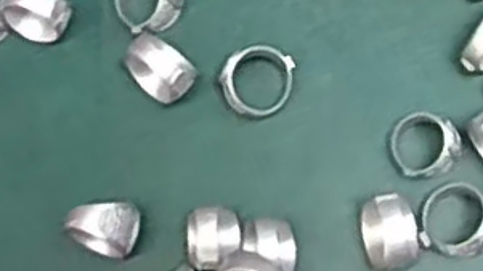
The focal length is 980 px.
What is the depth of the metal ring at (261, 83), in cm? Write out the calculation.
Endpoints: (217, 83), (295, 83)
Actual size ~ 2.9 cm
Apparent size = 295 - 217 = 78 px
Depth = focal length * actual size / apparent size = 980 * 2.9 / 78 = 36.4 cm
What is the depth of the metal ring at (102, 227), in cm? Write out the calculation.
Endpoints: (63, 229), (141, 229)
Actual size ~ 2.8 cm
Apparent size = 141 - 63 = 78 px
Depth = focal length * actual size / apparent size = 980 * 2.8 / 78 = 35.2 cm
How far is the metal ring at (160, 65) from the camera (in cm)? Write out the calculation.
Endpoints: (131, 40), (186, 96)
Actual size ~ 2.9 cm
Apparent size = sqrt((186 - 131)**2 + (96 - 40)**2) = 78 px
Depth = focal length * actual size / apparent size = 980 * 2.9 / 78 = 36.4 cm
